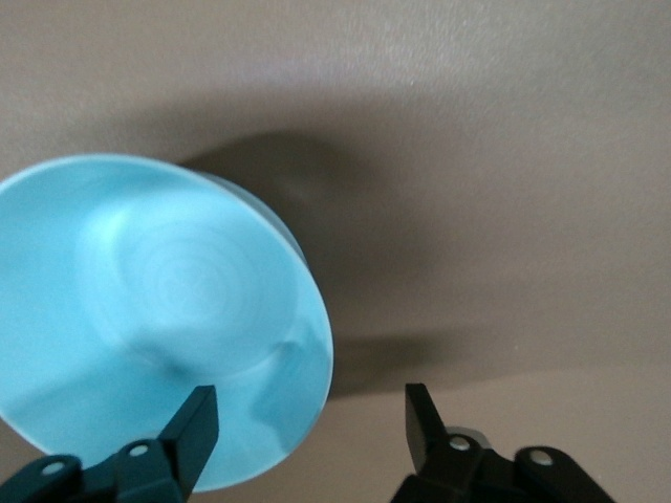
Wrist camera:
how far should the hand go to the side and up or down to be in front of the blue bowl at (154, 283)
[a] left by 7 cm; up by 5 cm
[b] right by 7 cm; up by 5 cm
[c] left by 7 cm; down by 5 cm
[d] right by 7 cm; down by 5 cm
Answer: a
